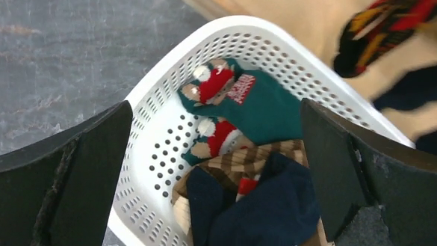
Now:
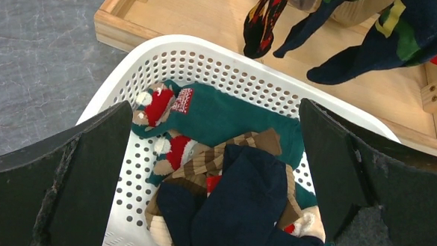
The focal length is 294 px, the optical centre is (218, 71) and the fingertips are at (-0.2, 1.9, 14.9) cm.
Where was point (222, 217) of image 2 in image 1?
[245, 226]
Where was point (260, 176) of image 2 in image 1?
[297, 199]
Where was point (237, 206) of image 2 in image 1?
[263, 220]
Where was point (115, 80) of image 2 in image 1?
[178, 56]
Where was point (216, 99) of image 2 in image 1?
[276, 95]
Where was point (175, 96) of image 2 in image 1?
[235, 79]
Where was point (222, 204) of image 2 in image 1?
[249, 213]
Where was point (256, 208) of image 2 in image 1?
[282, 228]
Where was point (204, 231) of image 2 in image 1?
[223, 232]
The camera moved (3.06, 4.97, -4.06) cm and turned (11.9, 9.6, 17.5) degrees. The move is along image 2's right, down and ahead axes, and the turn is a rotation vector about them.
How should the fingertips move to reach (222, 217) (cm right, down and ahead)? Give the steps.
Same point in image 1: (245, 226)
Lens distortion: small
With the camera's turn undone = (245, 226) rotated by (-11.9, -9.6, -17.5) degrees = (258, 300)
Parallax in y = 300 - 217 = 83 px
Pixels from centre = 300 - 71 = 229 px
Depth = (focal length * move down - pixels from centre * move ahead) / parallax = (294 * 4.97 - 229 * (-4.06)) / 83 = (1461.18 - (-929.74)) / 83 = 2390.92 / 83 = 28.8 cm
Right of the camera ≈ 0.4 cm
Down from the camera ≈ 14.5 cm
Offset = (right, down, depth) - fingertips = (0.4, 14.5, 28.8) - (-0.2, 1.9, 14.9) = (0.6, 12.6, 13.9) cm
If I closed now, would that point be between the fingertips? no
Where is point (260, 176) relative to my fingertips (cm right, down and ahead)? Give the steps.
Same point in image 1: (297, 199)
Lens distortion: small
With the camera's turn undone = (297, 199) rotated by (-11.9, -9.6, -17.5) degrees = (299, 246)
Parallax in y = 246 - 176 = 70 px
Pixels from centre = 246 - 71 = 175 px
Depth = (focal length * move down - pixels from centre * move ahead) / parallax = (294 * 4.97 - 175 * (-4.06)) / 70 = (1461.18 - (-710.5)) / 70 = 2171.68 / 70 = 31.0 cm
Right of the camera = (x - centre x) * depth / focal length = (260 - 218) * 31.0 / 294 = 4.4 cm
Down from the camera = (y - centre y) * depth / focal length = (176 - 71) * 31.0 / 294 = 11.1 cm
Offset = (right, down, depth) - fingertips = (4.4, 11.1, 31.0) - (-0.2, 1.9, 14.9) = (4.6, 9.2, 16.1) cm
If I closed now, would that point be between the fingertips? no
